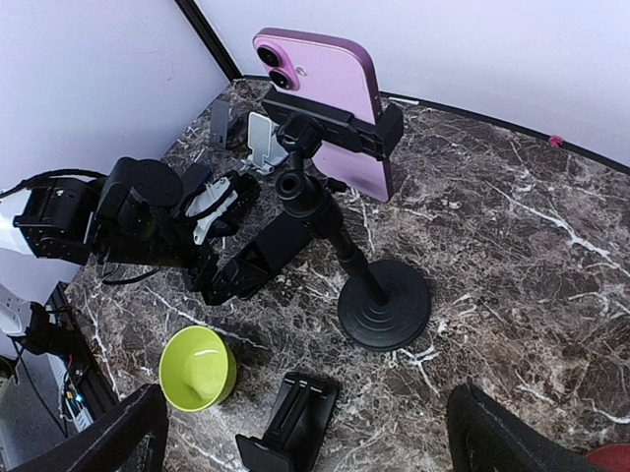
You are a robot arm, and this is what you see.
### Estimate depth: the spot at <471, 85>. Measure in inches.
18.0 in

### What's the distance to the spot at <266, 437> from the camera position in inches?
12.0 in

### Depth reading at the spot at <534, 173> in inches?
15.4 in

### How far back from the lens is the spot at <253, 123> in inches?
21.8 in

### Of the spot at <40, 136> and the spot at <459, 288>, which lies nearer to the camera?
the spot at <459, 288>

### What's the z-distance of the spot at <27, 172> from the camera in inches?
21.6 in

